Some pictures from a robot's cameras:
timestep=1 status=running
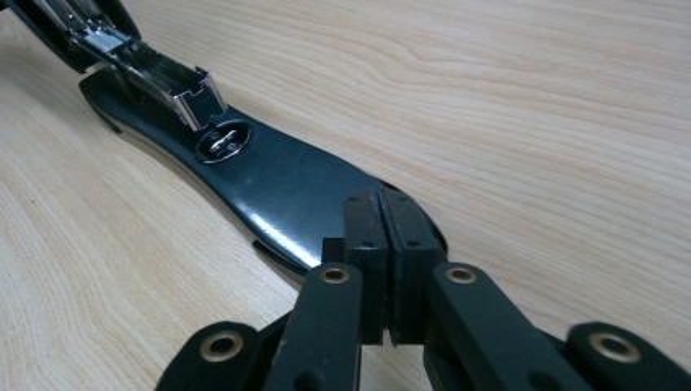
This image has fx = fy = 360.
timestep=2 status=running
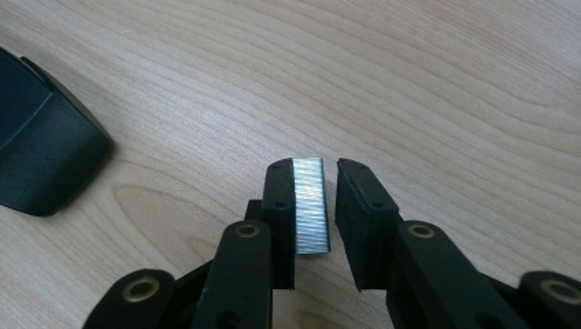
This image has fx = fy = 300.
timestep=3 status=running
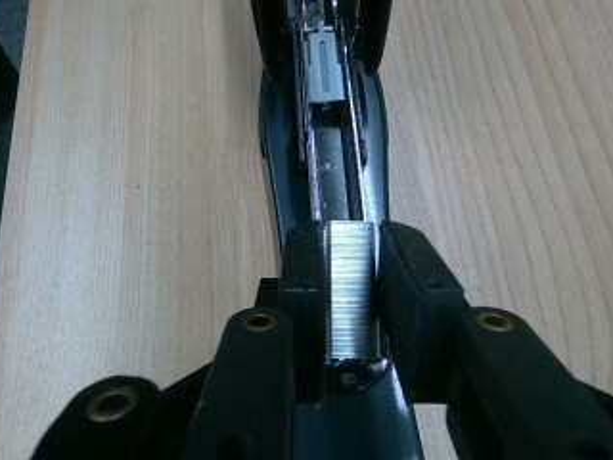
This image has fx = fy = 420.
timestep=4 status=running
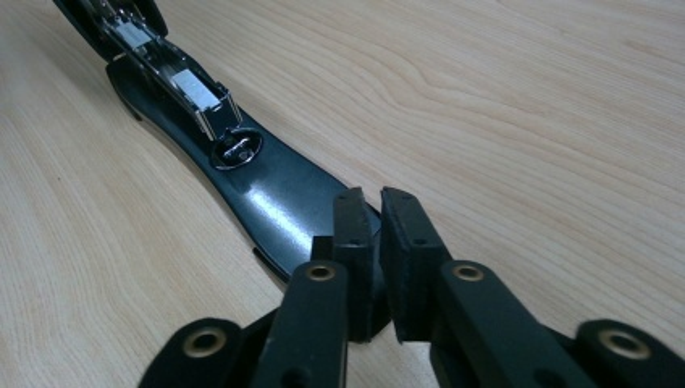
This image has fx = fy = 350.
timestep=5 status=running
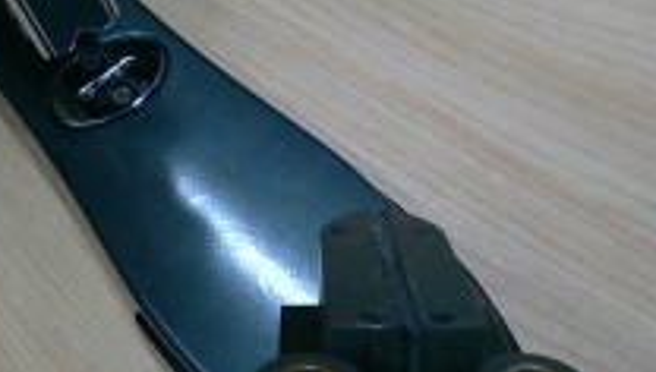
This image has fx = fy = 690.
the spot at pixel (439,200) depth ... 14.1 cm
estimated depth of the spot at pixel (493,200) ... 14.0 cm
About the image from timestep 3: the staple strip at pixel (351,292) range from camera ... 9.7 cm
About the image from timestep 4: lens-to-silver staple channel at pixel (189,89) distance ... 16.3 cm
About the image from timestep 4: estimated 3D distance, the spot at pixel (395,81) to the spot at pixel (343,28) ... 7.3 cm
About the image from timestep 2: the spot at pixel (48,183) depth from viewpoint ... 11.2 cm
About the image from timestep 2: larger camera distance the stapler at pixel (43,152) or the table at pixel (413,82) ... the table
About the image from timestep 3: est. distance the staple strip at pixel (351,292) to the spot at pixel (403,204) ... 8.5 cm
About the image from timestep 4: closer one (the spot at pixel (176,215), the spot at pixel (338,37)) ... the spot at pixel (176,215)
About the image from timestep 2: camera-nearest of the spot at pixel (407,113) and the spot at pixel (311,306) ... the spot at pixel (311,306)
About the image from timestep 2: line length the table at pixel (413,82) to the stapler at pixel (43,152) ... 15.4 cm
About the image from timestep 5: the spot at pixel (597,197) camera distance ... 13.7 cm
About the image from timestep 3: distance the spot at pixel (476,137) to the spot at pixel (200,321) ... 13.9 cm
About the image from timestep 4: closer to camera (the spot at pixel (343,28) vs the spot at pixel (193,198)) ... the spot at pixel (193,198)
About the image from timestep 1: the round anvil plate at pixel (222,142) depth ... 16.2 cm
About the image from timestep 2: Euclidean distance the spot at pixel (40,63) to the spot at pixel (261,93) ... 10.6 cm
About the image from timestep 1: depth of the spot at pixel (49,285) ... 15.0 cm
